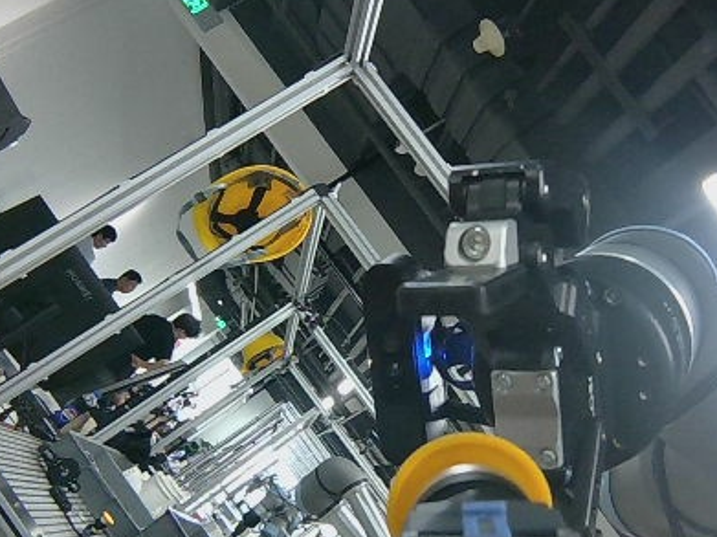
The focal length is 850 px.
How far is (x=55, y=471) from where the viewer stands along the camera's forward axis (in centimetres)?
207.3

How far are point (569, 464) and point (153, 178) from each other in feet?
3.688

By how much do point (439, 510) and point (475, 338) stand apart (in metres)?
0.101

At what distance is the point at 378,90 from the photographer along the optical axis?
1.372 metres

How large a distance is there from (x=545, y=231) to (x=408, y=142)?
3.805 ft

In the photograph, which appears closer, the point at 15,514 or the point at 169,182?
the point at 169,182

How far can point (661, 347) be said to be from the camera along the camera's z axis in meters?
0.279

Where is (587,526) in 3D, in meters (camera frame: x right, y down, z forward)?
(0.065, 0.073, 0.233)

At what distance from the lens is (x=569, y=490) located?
9.49 inches

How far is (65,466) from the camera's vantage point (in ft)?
7.014

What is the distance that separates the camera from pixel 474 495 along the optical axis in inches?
6.90

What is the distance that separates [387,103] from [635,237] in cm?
99.9

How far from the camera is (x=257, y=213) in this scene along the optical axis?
203.7 centimetres

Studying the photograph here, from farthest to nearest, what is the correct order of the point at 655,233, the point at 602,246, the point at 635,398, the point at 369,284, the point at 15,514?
the point at 15,514 > the point at 655,233 > the point at 602,246 > the point at 369,284 > the point at 635,398

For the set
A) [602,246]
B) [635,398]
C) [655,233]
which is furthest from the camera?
[655,233]

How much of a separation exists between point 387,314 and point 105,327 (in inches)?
61.81

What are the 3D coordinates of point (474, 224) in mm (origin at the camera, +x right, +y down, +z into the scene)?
(30, -11, 217)

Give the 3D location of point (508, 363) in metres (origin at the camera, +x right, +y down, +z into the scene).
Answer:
(0.044, 0.028, 0.246)

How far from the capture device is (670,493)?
437 mm

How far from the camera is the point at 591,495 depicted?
0.788 feet

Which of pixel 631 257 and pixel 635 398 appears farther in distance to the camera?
pixel 631 257

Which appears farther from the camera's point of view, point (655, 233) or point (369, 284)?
point (655, 233)

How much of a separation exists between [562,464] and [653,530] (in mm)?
288
